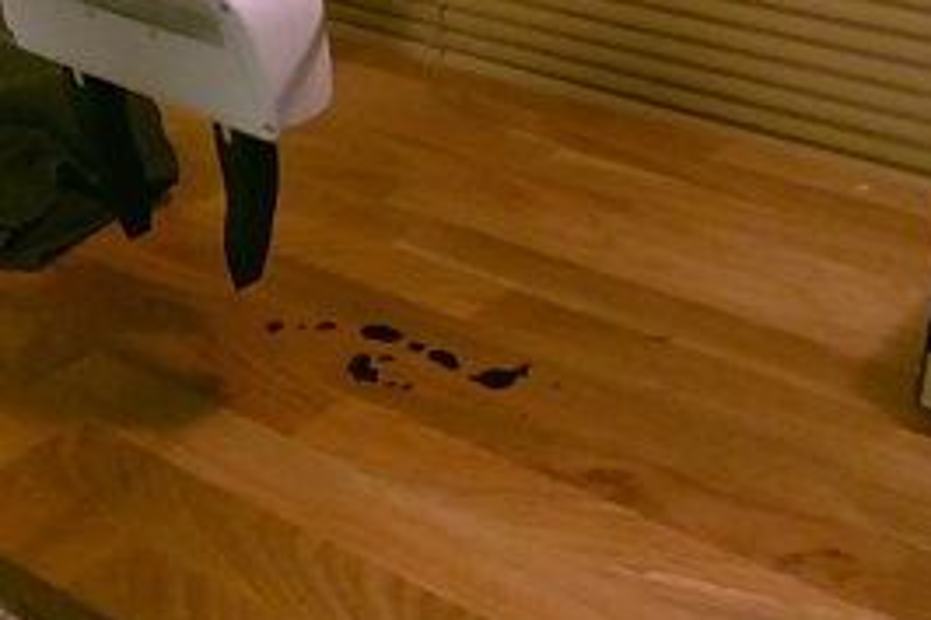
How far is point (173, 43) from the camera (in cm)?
61.3
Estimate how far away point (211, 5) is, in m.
0.588
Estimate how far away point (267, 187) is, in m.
0.657
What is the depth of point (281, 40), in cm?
57.8
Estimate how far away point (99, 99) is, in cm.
68.3
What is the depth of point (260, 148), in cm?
64.0
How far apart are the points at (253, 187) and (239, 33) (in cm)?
9.5
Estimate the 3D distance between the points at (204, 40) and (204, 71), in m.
0.015
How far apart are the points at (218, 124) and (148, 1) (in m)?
0.061
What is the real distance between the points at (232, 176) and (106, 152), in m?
0.098
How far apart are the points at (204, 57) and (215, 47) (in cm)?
1.0
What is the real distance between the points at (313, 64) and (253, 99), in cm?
3.0
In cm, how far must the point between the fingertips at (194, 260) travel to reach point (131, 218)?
4.3
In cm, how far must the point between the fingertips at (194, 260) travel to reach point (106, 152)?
6.9
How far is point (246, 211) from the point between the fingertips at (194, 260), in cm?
7.4
